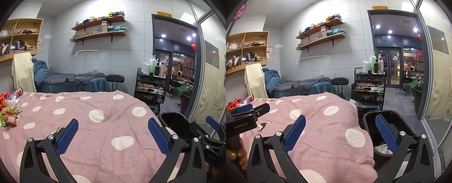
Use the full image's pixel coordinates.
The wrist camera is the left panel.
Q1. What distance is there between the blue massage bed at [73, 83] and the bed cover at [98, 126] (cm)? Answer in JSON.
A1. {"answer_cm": 87.0}

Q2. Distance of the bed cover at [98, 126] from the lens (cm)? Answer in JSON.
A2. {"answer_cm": 32.6}

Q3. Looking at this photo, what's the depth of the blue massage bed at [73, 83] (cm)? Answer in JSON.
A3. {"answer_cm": 102.0}

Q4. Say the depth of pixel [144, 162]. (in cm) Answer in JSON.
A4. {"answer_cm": 14.1}

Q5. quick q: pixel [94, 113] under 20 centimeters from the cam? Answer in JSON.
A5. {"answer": false}

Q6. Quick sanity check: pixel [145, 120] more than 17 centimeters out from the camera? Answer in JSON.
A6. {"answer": true}

